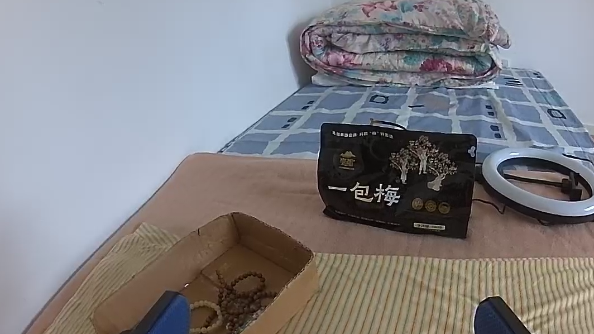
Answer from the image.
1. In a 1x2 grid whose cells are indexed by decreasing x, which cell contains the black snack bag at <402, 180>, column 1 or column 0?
column 0
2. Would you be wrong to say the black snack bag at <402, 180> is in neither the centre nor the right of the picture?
yes
